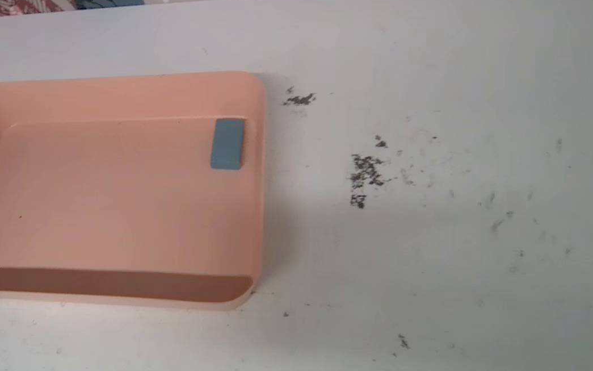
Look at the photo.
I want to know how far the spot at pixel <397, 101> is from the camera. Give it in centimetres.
37.5 centimetres

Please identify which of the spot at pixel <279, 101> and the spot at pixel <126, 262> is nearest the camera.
the spot at pixel <126, 262>

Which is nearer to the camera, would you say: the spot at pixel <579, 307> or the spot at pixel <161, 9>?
the spot at pixel <579, 307>

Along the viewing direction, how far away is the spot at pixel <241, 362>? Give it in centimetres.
24.9 centimetres

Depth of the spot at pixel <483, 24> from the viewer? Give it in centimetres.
42.6 centimetres

